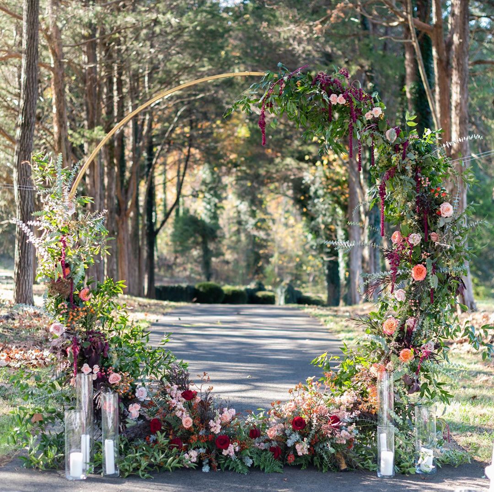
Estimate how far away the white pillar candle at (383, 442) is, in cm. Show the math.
Endpoints: (382, 432), (383, 451)
Actual size: about 14.2 cm
Size in pixels = sqrt((383 - 382)^2 + (451 - 432)^2) = 19 px
Focal length: about 670 px
Distance = focal length * actual size / size in pixels = 670 * 14.2 / 19 = 500.7 cm
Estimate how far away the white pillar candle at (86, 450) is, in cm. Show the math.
Endpoints: (85, 434), (85, 469)
Actual size: about 27.1 cm
Size in pixels = 469 - 434 = 35 px
Distance = focal length * actual size / size in pixels = 670 * 27.1 / 35 = 518.8 cm
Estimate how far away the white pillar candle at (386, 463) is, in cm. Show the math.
Endpoints: (387, 450), (386, 476)
Actual size: about 20.0 cm
Size in pixels = sqrt((387 - 386)^2 + (476 - 450)^2) = 26 px
Distance = focal length * actual size / size in pixels = 670 * 20.0 / 26 = 515.4 cm
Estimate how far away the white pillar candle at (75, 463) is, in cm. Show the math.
Endpoints: (76, 451), (76, 478)
Actual size: about 19.3 cm
Size in pixels = 478 - 451 = 27 px
Distance = focal length * actual size / size in pixels = 670 * 19.3 / 27 = 478.9 cm
